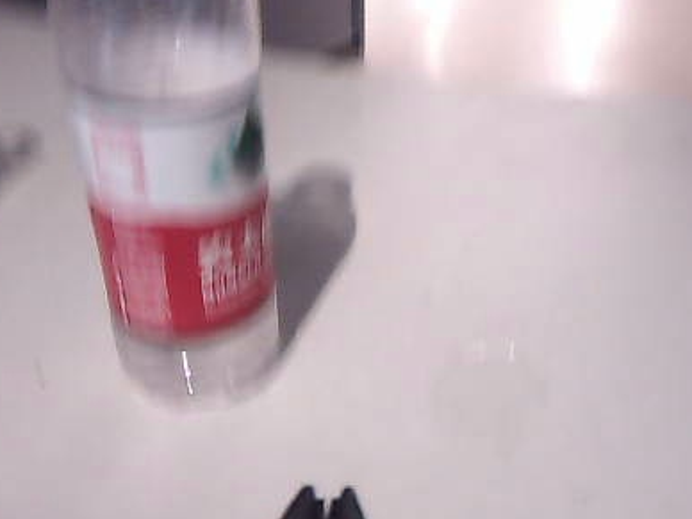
<question>Give me the range from the camera to the spot at pixel x=286, y=486. [m]</question>
<answer>Approx. 0.301 metres.</answer>
<question>What's the depth to the spot at pixel x=441, y=302? [m]</question>
<answer>Approx. 0.386 metres.</answer>
<question>How long would a straight line from the spot at pixel x=141, y=264 to the spot at pixel x=57, y=157 be? [m]</question>
<answer>Approx. 0.247 metres.</answer>
<question>Distance of the spot at pixel x=57, y=157 from the lens? [m]</question>
<answer>Approx. 0.502 metres.</answer>
<question>please estimate depth for the spot at pixel x=104, y=480
[m]</question>
<answer>Approx. 0.307 metres.</answer>
<question>Where along the depth axis is the spot at pixel x=436, y=518, counting from the camera? [m]</question>
<answer>Approx. 0.289 metres.</answer>
